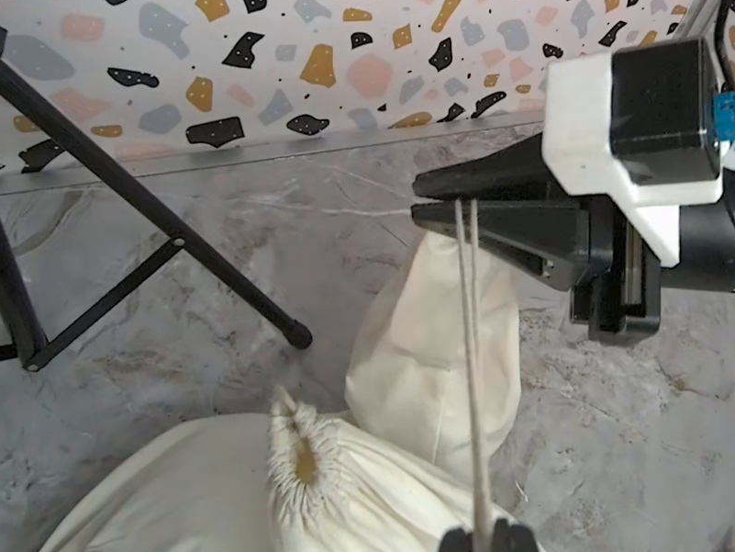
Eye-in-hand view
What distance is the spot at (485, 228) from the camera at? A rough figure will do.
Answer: Maybe 25 cm.
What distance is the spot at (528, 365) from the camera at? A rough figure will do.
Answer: Maybe 59 cm.
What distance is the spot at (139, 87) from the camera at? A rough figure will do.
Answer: Maybe 62 cm.
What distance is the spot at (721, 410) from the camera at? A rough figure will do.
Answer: Maybe 59 cm.
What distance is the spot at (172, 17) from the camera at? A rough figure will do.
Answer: Maybe 57 cm.
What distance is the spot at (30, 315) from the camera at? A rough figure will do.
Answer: Maybe 48 cm.
